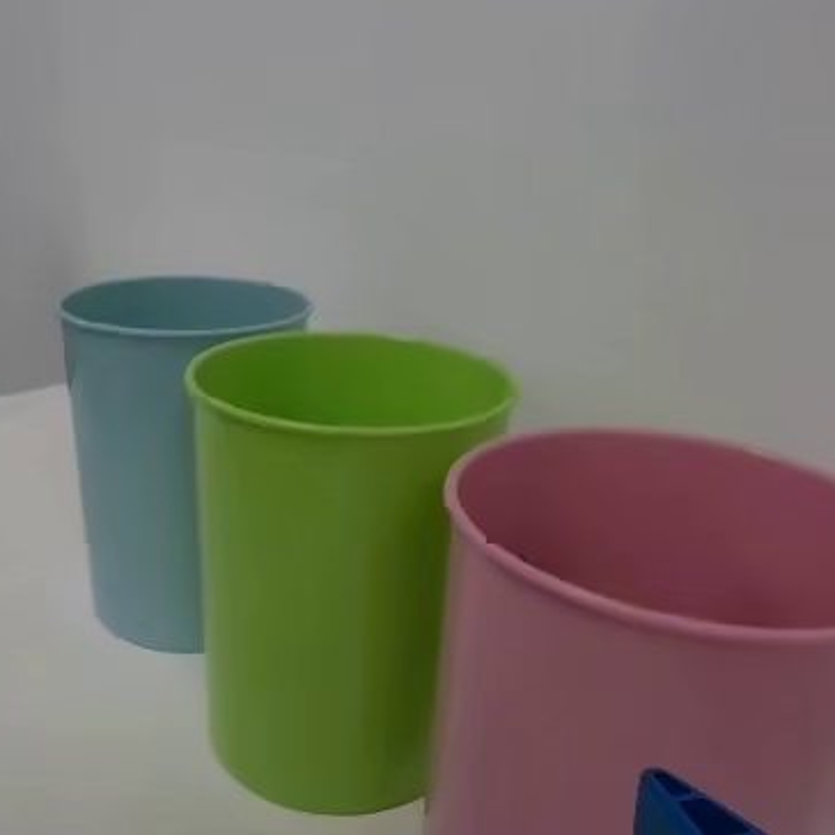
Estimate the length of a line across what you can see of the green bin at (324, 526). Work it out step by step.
True size ≈ 26.6 cm
Opposite edges: (350, 336), (350, 813)
Size in the image = 813 - 336 = 477 px
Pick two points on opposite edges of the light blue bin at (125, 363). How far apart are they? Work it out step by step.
True size ≈ 23.8 cm
Opposite edges: (92, 595), (195, 279)
Size in the image = √((195 - 92)² + (595 - 279)²) = 332 px
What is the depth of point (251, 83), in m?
0.76
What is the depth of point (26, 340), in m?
1.34
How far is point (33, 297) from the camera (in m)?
1.28
